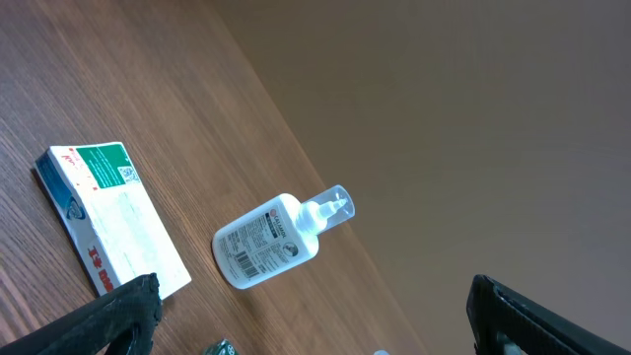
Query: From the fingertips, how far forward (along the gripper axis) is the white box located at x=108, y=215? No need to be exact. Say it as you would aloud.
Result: four inches
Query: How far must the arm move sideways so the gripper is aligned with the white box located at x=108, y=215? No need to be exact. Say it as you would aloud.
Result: left: five inches
